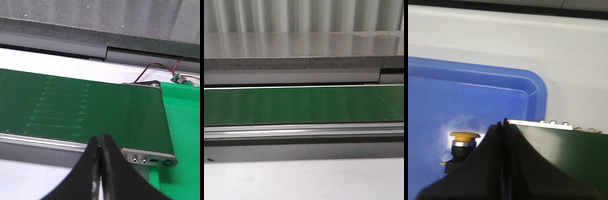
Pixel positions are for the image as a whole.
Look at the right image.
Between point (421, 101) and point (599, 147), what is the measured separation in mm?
256

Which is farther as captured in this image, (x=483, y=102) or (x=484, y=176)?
(x=483, y=102)

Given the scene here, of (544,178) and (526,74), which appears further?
(526,74)

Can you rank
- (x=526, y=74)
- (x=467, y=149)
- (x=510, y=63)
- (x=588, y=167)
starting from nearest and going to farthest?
(x=588, y=167) < (x=467, y=149) < (x=526, y=74) < (x=510, y=63)

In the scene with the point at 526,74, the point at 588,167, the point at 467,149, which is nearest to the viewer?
the point at 588,167

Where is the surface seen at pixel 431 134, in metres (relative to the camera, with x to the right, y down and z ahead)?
(-0.115, 0.052, 0.307)

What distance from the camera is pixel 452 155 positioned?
27.7 centimetres

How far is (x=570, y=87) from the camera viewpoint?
32.2cm

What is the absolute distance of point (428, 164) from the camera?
0.30m

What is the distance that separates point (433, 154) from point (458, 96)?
92 mm

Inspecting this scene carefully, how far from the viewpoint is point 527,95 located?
0.31 m

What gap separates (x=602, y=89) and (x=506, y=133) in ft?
0.85

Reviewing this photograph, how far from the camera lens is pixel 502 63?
1.076 ft

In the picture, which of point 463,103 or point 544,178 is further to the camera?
point 463,103

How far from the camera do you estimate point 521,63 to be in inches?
12.94

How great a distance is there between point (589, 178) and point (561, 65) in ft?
0.56

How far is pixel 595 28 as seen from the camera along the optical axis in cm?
34.4

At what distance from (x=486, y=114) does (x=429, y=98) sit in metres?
0.09

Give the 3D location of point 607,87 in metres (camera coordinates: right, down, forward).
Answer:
(0.153, -0.019, 0.322)

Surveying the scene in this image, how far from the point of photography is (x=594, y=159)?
0.784 feet

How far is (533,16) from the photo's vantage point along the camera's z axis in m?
0.35

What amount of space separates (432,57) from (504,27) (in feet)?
0.43

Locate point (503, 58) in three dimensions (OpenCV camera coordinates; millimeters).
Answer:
(-6, -68, 330)
